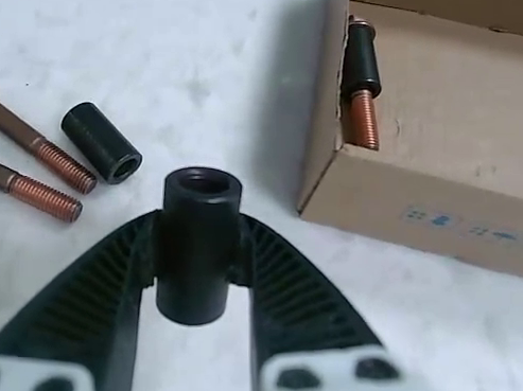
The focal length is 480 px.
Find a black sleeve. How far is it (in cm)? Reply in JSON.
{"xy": [197, 249], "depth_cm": 11.5}
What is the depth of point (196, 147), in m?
0.197
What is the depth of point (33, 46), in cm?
23.0
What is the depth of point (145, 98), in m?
0.213
